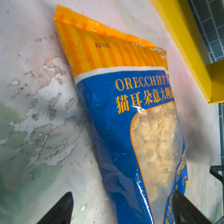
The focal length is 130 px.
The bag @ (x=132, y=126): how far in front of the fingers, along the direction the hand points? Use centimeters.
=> 5.4 centimeters
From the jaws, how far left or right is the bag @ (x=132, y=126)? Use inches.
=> right 0.5 inches
